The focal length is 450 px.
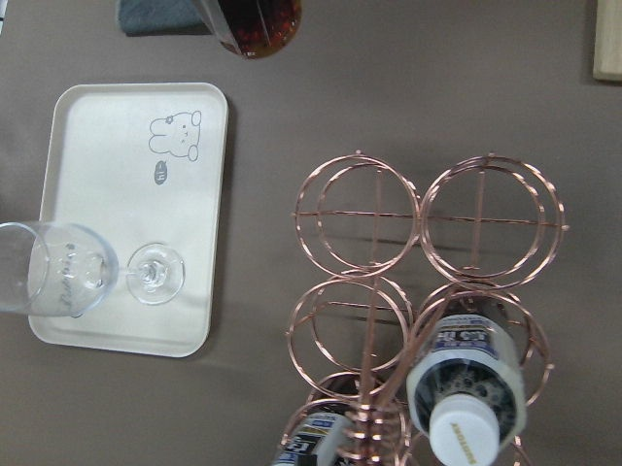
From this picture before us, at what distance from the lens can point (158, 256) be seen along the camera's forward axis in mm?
507

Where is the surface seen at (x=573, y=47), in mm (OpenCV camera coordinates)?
(264, -190, 453)

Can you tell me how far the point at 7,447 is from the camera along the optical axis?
51.8 cm

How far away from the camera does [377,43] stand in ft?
1.613

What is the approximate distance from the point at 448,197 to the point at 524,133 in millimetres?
98

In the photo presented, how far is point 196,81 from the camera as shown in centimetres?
52.7

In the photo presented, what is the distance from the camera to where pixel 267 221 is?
1.614 ft

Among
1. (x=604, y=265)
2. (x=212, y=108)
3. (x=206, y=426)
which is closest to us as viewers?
(x=604, y=265)

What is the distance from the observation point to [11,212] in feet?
1.811

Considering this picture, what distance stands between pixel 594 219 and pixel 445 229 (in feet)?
0.452

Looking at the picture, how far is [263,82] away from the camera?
1.676ft

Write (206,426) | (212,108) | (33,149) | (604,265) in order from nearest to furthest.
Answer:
(604,265) → (206,426) → (212,108) → (33,149)

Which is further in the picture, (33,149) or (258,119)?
(33,149)

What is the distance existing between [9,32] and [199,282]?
42.7cm

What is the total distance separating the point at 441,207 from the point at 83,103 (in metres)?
0.440

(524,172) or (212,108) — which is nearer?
(524,172)

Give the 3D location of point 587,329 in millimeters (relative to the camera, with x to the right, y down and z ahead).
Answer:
(259, 88, 422)

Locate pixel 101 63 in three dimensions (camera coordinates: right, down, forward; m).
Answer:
(-0.257, -0.211, 0.553)

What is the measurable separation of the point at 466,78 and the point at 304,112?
0.174 metres

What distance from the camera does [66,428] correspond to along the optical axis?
507 millimetres

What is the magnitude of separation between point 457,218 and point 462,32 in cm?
19.9

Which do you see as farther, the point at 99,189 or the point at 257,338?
the point at 99,189

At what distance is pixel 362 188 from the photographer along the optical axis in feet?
1.565
